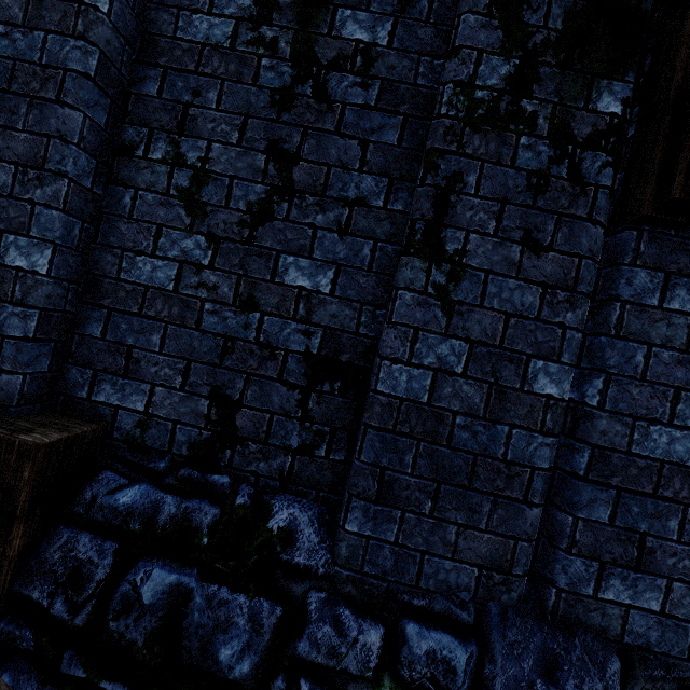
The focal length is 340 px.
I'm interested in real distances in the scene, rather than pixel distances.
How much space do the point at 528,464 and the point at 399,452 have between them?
0.65 m

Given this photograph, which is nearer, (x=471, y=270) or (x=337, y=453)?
(x=471, y=270)

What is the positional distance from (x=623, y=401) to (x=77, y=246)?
3.15 meters

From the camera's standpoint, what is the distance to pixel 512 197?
177 cm

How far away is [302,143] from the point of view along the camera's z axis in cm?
211

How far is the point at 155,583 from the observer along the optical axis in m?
1.65

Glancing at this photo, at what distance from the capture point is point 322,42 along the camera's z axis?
6.94 ft

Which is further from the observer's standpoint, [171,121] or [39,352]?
[171,121]

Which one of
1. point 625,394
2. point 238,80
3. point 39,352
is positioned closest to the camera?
point 625,394

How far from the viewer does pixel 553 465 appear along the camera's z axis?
192cm

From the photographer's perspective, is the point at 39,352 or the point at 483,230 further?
the point at 39,352

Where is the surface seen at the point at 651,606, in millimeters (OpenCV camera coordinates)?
(1525, 1300, 1716)

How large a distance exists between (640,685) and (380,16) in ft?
12.6

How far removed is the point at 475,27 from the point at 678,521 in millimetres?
2708

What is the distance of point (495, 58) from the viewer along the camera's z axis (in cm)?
178

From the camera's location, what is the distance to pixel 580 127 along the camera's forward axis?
1.76 m

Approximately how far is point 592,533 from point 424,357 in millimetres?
1214

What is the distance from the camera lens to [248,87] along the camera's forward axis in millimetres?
2133

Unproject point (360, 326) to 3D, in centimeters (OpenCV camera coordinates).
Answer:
(9, -11, 208)

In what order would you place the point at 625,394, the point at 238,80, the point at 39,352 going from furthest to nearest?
the point at 238,80 > the point at 39,352 > the point at 625,394

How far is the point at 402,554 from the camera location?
177 cm

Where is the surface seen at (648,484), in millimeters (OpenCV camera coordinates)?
(1516, 698, 1724)

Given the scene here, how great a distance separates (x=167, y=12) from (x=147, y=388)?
92.7 inches
